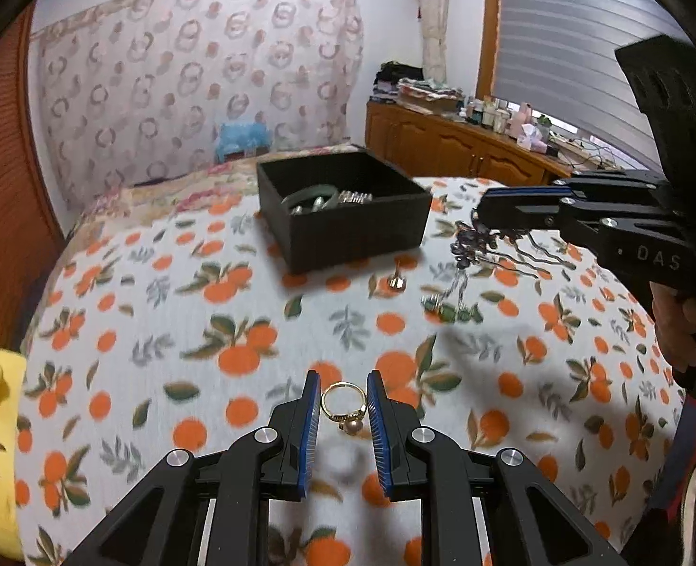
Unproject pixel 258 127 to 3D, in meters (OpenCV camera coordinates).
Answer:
(-0.617, -1.109, 1.779)

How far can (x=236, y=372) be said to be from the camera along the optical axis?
0.537 ft

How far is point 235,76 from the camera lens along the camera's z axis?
150.2 centimetres

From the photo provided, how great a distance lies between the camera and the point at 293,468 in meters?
0.07

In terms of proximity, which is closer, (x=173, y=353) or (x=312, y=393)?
(x=312, y=393)

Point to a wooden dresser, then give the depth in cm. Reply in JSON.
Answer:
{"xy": [463, 146], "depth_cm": 141.5}

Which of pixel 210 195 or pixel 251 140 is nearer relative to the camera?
pixel 210 195

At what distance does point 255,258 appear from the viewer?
0.808ft

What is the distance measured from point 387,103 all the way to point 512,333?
2.21 meters

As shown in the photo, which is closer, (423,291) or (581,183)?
(581,183)

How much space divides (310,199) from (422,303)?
177 millimetres

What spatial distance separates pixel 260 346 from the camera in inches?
7.06

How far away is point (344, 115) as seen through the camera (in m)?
1.98

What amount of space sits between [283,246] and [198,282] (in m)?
0.08

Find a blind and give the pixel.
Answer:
[572, 46]

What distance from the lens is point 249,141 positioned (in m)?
1.75

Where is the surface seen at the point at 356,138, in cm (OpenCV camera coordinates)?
(7.2, -119.2, 219.6)

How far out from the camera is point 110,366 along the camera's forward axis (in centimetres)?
15.2

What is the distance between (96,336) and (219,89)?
2.01 m
